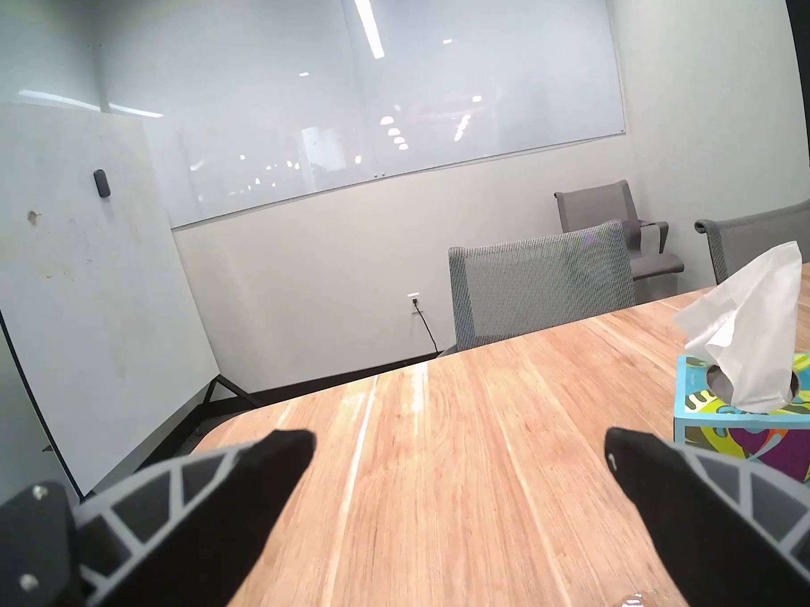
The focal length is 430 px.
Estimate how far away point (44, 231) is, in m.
1.355
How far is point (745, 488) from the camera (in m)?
0.072
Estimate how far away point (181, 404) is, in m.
2.074
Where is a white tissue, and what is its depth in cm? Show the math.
Position in the image: (748, 327)
Opposite edges: (727, 278), (791, 372)
Span in pixels = sqrt((791 - 727)^2 + (372 - 278)^2) = 114 px
True span ≈ 7.8 cm
Distance from the camera = focal length * true span / span in pixels = 430 * 7.8 / 114 = 29.4 cm
